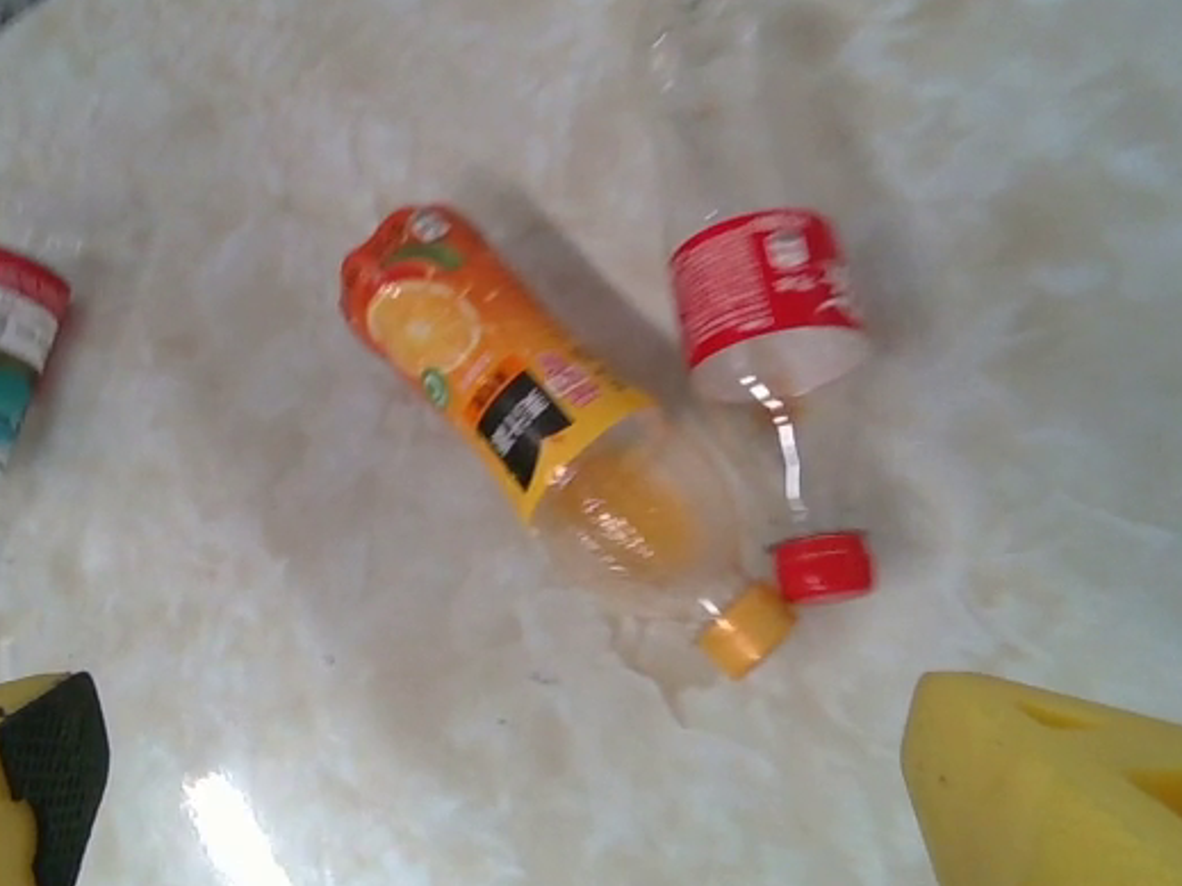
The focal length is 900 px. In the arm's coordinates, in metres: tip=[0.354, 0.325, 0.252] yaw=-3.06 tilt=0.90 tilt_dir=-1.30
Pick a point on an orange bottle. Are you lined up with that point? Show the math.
Orange bottle: at (534, 420)
Going straight down, the gripper lands at: (664, 767)
Offset right in the image: about -0.030 m
Offset up in the image: about 0.105 m
Image right, in the arm's axes = (cos(yaw), sin(yaw)) = (cos(-3.06), sin(-3.06)) = (-0.997, -0.082)
Image up, in the arm's axes = (-sin(yaw), cos(yaw)) = (0.082, -0.997)
Move = offset right * image right + offset up * image up = -0.030 * (-0.997, -0.082) + 0.105 * (0.082, -0.997) = (0.039, -0.102) m
New position = tip + move = (0.354, 0.325) + (0.039, -0.102) = (0.393, 0.223) m
Length of the move = sqrt(0.039^2 + (-0.102)^2) = 0.109 m
Lined up (within 0.02 m)? 0.109 >= 0.02, so no
